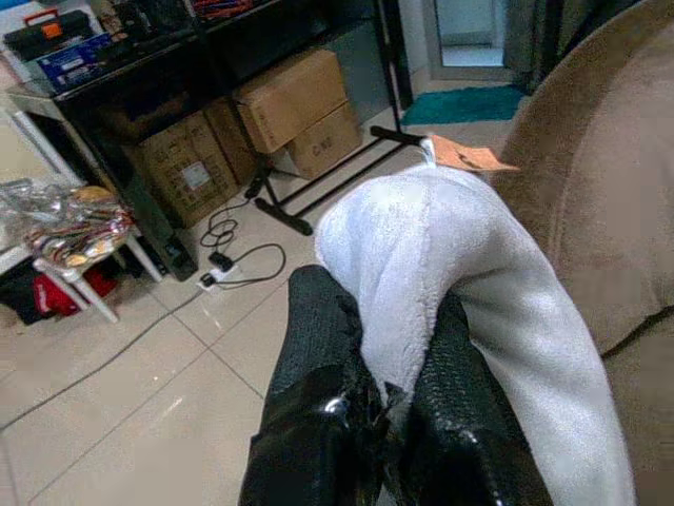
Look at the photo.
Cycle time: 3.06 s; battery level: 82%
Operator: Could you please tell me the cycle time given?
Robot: 3.06 s
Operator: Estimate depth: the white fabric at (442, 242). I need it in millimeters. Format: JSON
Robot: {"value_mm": 64}
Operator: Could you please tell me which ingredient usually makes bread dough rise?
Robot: Yeast
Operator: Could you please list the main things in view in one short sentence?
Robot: A pale cloth held by a dark gripper, cardboard boxes, a dark rack, a small white table with items on it, cables, a mat and a brown upholstered piece are in view.
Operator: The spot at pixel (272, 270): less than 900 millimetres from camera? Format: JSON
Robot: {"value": false}
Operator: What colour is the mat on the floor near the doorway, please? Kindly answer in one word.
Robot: Teal
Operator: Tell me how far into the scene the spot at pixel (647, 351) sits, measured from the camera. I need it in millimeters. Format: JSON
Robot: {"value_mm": 480}
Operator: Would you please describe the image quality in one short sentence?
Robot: The image is somewhat grainy and soft, though the main objects are still recognisable.
